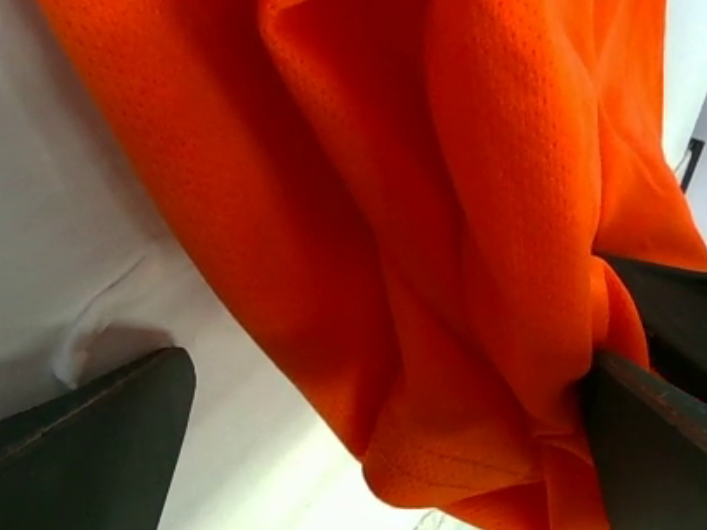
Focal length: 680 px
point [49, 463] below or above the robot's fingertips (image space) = below
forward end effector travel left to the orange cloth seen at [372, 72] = 1 centimetre
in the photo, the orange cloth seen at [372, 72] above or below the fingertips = above
